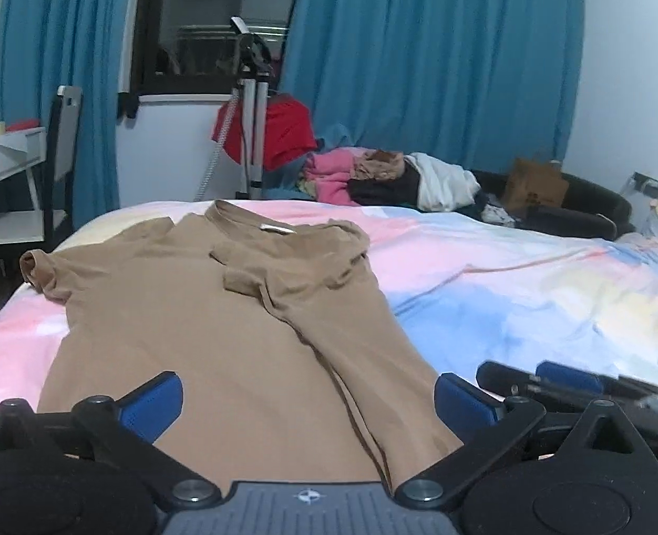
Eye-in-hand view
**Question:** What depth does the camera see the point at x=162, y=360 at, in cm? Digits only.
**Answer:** 33.6

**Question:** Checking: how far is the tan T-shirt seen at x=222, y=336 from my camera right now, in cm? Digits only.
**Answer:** 38.2

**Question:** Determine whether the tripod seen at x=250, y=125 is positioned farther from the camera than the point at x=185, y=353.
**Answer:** yes

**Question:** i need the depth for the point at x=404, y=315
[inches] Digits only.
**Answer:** 19.7

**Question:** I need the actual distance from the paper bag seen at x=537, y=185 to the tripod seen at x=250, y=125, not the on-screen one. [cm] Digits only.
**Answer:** 138.7

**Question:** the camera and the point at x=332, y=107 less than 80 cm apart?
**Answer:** no

